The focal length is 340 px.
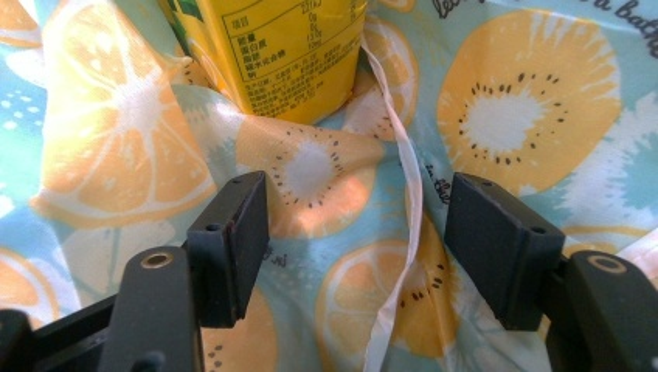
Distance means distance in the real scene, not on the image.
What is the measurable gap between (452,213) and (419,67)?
0.048 m

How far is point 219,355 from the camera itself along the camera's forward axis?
0.091 m

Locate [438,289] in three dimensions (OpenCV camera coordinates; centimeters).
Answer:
(3.5, 3.3, 10.6)

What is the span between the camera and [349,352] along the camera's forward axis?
0.344 feet

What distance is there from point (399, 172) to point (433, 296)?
0.141ft

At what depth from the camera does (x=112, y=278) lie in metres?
0.095

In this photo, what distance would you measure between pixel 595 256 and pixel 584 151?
32 millimetres

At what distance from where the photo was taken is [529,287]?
0.244ft

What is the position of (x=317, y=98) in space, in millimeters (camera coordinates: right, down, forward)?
(-4, -28, 108)

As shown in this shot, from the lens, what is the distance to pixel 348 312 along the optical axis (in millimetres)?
108

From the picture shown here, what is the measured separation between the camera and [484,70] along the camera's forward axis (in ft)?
0.309

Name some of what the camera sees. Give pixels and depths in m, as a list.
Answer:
- white hem (415,213): 0.109 m

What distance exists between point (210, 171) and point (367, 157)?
51 millimetres

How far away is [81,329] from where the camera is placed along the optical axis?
0.064 meters

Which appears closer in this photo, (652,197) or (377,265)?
(652,197)

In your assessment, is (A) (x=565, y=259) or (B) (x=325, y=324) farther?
(B) (x=325, y=324)

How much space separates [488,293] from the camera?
8.3 centimetres
